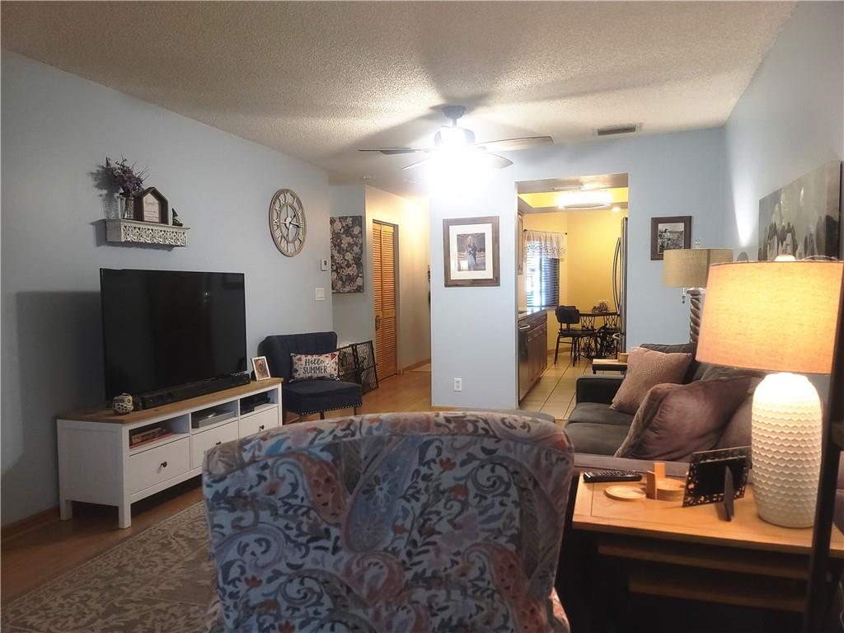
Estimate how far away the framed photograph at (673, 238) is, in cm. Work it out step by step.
Edges: (661, 216), (661, 260)
Real span parallel to the image plane: about 36.2 cm
Span in the image = 260 - 216 = 44 px
Focal length: about 610 px
Depth = focal length * real span / span in the image = 610 * 36.2 / 44 = 501.9 cm
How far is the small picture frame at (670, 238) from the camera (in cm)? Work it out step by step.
Edges: (660, 216), (660, 260)
Real span parallel to the image plane: about 36.4 cm
Span in the image = 260 - 216 = 44 px
Depth = focal length * real span / span in the image = 610 * 36.4 / 44 = 504.6 cm
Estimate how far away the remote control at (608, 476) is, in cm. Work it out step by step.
Edges: (582, 476), (642, 476)
Real span parallel to the image plane: about 18.6 cm
Span in the image = 642 - 582 = 60 px
Depth = focal length * real span / span in the image = 610 * 18.6 / 60 = 189.1 cm
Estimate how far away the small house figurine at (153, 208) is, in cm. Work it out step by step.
Edges: (152, 186), (152, 223)
Real span parallel to the image plane: about 23.3 cm
Span in the image = 223 - 186 = 37 px
Depth = focal length * real span / span in the image = 610 * 23.3 / 37 = 384.1 cm
